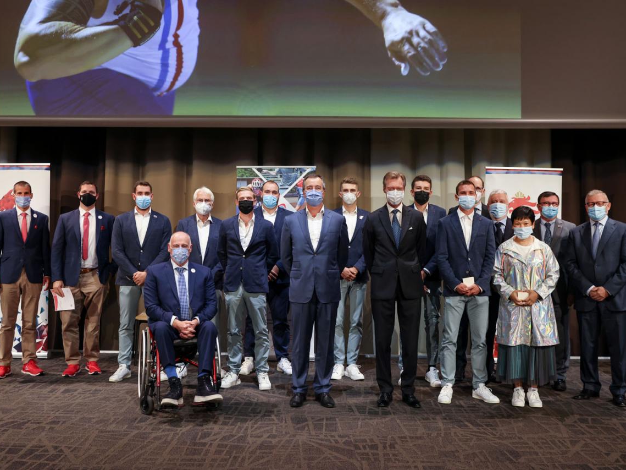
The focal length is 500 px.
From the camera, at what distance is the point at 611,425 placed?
3291 mm

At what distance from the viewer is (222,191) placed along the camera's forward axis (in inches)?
222

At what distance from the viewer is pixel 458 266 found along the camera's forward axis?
383cm

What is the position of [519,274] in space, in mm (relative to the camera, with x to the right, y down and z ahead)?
(1518, 289, 3694)

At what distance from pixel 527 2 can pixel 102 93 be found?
4.26m

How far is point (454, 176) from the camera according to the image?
222 inches

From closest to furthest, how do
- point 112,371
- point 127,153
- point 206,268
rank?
point 206,268 < point 112,371 < point 127,153

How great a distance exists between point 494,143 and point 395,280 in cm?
288

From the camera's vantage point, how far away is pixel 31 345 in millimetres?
4544

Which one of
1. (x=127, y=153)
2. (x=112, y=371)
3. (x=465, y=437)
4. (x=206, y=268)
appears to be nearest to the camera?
(x=465, y=437)

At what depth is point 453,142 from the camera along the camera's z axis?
5645mm

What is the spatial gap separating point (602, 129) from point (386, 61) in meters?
2.69

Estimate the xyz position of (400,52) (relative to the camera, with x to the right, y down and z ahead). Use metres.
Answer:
(0.87, -1.80, 4.95)

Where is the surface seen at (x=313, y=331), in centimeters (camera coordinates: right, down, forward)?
(1, 101, 527)

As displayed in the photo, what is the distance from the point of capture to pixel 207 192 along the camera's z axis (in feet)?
15.1

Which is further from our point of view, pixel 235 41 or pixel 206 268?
pixel 235 41

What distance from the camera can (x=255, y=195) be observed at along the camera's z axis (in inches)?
205

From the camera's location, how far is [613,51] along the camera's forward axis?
491 centimetres

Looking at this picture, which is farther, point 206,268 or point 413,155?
point 413,155

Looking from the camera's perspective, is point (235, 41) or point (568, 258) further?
point (235, 41)

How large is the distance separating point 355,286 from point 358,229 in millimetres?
526

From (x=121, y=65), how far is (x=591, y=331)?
482 centimetres

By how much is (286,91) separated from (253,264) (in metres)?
1.81
